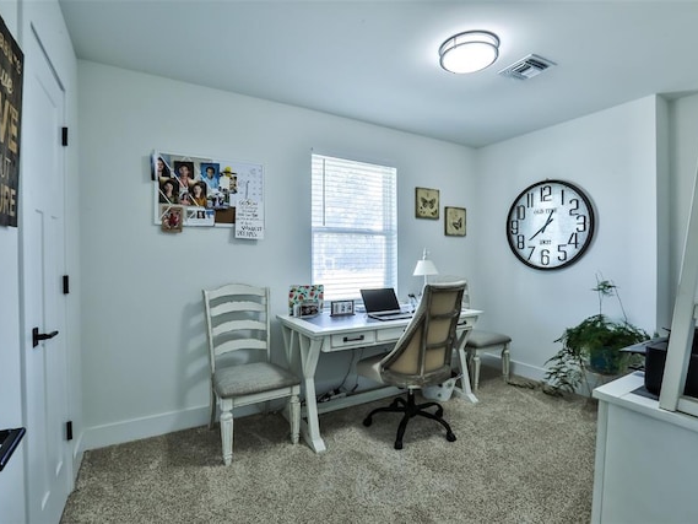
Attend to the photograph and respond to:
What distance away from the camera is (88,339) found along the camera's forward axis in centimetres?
219

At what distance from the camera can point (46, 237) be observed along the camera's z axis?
1.45 m

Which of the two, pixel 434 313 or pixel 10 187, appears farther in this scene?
pixel 434 313

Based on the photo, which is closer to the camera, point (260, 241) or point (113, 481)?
point (113, 481)

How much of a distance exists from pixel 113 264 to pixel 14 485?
1.49 m

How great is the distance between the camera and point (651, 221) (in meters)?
2.58

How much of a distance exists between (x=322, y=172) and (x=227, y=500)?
232 cm

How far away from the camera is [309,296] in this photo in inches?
107

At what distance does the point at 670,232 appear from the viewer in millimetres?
2674

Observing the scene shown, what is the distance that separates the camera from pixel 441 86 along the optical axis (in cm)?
246

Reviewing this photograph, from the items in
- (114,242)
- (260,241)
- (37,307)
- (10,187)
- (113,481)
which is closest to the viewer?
(10,187)

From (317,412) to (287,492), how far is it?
25.1 inches

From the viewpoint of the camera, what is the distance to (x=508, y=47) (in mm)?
1972

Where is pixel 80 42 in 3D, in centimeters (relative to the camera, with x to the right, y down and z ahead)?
(-150, -123, 199)

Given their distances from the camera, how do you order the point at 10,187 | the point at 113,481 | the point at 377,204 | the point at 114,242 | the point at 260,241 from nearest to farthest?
the point at 10,187 < the point at 113,481 < the point at 114,242 < the point at 260,241 < the point at 377,204

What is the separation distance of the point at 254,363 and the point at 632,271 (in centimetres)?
297

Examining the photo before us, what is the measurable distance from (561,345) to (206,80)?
361cm

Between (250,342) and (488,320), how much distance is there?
260 centimetres

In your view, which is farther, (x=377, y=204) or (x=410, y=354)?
(x=377, y=204)

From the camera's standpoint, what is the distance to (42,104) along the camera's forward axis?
1436 millimetres

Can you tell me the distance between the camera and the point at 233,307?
8.10 ft

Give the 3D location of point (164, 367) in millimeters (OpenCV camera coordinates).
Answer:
(-1242, 714, 2388)

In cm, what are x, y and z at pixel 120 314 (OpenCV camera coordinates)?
(-146, 34, 227)
